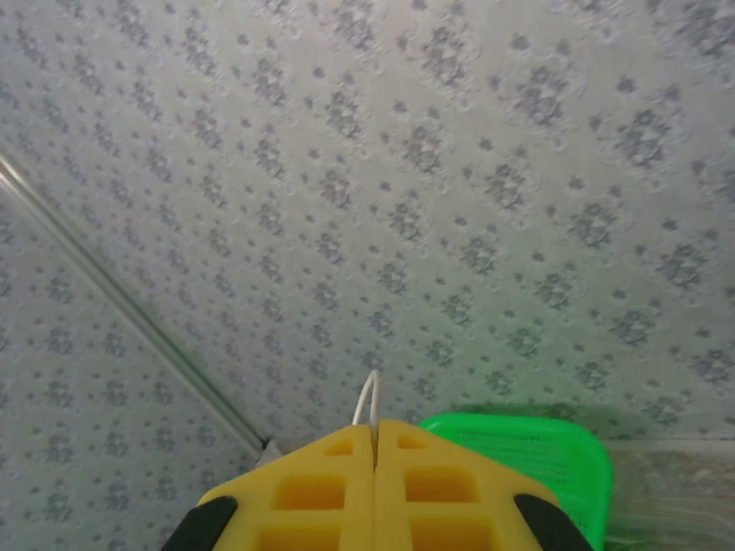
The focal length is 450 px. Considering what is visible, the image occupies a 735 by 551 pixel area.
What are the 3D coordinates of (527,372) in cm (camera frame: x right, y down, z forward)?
(19.8, 12.0, 55.8)

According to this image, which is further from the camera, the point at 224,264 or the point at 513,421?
the point at 224,264

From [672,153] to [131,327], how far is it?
2.840 feet

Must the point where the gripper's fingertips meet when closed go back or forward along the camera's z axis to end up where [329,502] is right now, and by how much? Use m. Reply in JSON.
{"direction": "back", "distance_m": 0.021}

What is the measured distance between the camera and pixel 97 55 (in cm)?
52.6

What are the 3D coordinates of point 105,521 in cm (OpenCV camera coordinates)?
(-44.1, 41.0, 74.1)

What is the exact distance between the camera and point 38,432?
69.8 cm

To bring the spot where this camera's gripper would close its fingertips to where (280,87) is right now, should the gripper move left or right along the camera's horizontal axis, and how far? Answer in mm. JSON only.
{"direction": "left", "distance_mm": 91}

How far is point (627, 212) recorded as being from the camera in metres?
0.394

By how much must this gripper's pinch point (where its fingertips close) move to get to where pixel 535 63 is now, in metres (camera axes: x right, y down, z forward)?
(0.131, -0.204, 0.260)

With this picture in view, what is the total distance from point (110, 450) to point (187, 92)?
62.4cm

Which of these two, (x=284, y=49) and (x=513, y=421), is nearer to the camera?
(x=284, y=49)

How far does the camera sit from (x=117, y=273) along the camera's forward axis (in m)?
0.815

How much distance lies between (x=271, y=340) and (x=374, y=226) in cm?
32.8

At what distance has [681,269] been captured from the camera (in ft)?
1.327

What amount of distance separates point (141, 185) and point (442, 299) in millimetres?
452

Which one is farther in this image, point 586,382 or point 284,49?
point 586,382

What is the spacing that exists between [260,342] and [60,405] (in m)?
0.338

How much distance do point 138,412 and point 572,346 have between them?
0.746 m

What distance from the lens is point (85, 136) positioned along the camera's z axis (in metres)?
0.620

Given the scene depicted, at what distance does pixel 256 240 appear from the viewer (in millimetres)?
610

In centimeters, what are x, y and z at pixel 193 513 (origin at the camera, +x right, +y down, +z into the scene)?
(-2.4, 3.3, 6.1)

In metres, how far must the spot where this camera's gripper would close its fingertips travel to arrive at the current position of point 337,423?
0.771

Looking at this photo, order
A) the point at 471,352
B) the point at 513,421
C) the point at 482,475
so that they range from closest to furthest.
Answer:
the point at 482,475
the point at 513,421
the point at 471,352

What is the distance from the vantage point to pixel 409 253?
0.518 metres

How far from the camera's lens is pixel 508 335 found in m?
0.534

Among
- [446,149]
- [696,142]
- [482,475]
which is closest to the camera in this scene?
[482,475]
